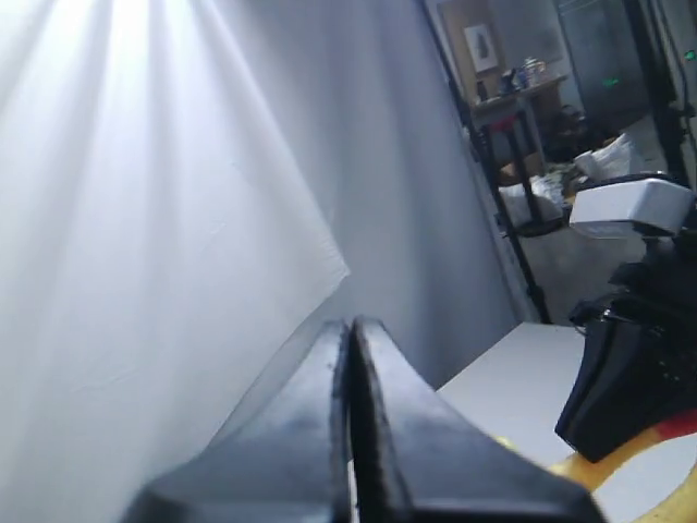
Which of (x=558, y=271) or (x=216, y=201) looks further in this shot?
(x=558, y=271)

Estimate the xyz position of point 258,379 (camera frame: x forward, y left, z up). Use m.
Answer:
(0.854, 0.140, -0.227)

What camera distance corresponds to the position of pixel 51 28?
0.724 m

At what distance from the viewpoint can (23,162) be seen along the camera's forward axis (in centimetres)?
69.4

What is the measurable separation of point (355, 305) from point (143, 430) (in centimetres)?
39.2

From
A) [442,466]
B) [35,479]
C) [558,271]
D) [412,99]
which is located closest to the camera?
[442,466]

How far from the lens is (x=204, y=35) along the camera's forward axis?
0.816 metres

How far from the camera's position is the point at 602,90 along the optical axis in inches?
133.33

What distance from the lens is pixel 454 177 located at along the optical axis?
1087 mm

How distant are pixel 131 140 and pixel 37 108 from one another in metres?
0.117

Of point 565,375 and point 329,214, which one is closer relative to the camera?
point 565,375

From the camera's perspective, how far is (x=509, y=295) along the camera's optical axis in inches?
45.49

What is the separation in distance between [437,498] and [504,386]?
0.794 metres

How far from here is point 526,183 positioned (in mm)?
2907

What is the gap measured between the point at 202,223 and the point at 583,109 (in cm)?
327.8

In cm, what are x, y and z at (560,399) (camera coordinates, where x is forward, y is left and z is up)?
(72.3, -28.6, -21.7)

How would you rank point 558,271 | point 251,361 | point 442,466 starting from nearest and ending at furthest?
point 442,466 < point 251,361 < point 558,271

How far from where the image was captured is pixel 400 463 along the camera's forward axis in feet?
0.204

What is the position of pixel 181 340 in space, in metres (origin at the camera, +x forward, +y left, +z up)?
(0.784, 0.241, -0.151)

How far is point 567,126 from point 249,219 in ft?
10.538

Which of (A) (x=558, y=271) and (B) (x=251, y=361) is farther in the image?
(A) (x=558, y=271)

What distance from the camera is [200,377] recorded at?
2.620 ft

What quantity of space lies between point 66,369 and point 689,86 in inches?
44.71
